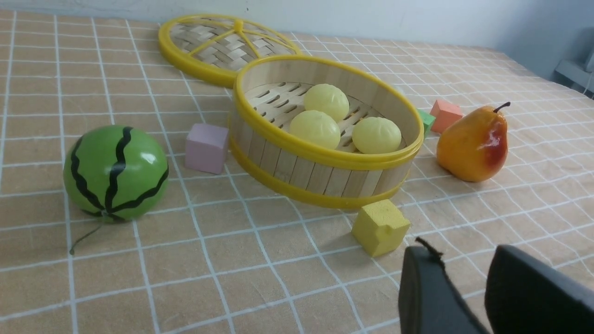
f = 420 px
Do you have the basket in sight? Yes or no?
Yes.
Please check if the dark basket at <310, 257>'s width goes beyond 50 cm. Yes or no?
This photo doesn't show any dark basket.
